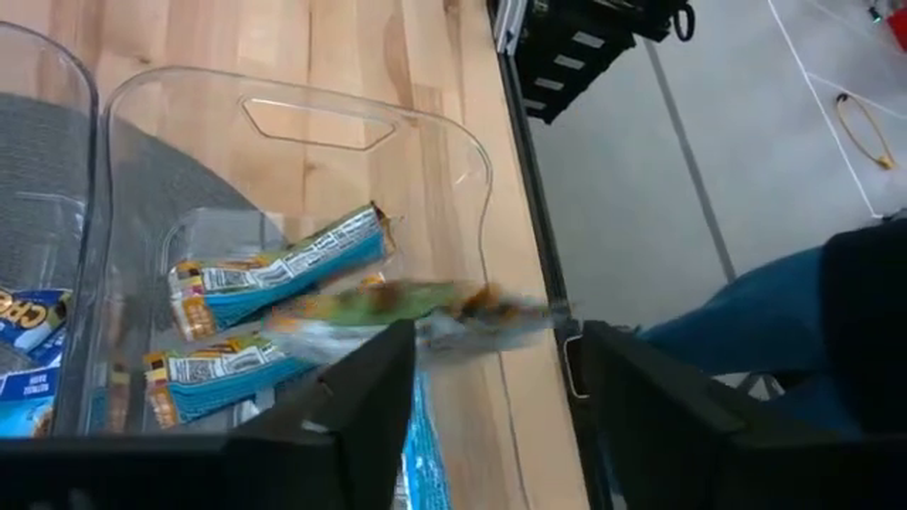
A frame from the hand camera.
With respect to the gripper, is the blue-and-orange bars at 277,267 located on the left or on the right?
Relative to the end effector, the blue-and-orange bars at 277,267 falls on the left.
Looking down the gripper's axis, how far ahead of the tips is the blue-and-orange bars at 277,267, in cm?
In the gripper's forward direction, the gap from the tips to the blue-and-orange bars at 277,267 measures 14.3 centimeters.
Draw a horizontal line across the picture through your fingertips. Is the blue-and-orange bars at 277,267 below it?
No.
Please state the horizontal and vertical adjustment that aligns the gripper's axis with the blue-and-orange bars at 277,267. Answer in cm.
To line the gripper up with the blue-and-orange bars at 277,267 in its own frame, it should move 11.2 centimeters to the left and 3.6 centimeters down.
